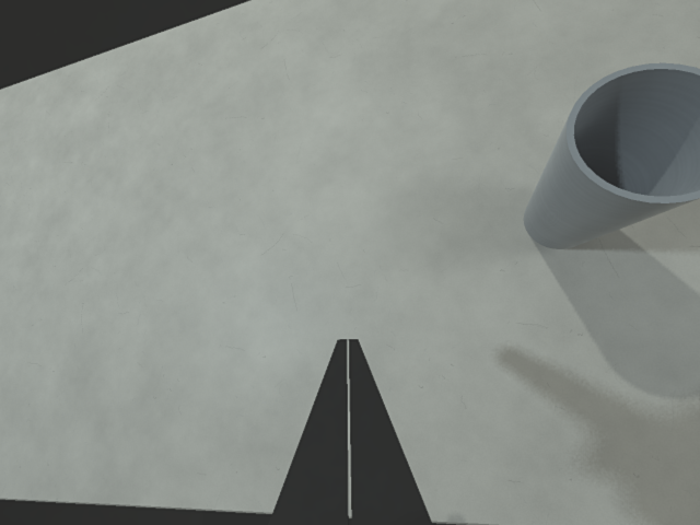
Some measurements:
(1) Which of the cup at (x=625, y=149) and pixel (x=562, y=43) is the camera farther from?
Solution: pixel (x=562, y=43)
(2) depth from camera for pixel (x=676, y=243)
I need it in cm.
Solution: 21 cm
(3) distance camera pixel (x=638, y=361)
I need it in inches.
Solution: 8 in
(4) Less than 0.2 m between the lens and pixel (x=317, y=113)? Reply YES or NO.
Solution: NO
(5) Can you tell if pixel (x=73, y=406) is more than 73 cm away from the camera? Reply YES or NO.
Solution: NO
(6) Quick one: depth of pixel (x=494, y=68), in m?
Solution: 0.28 m
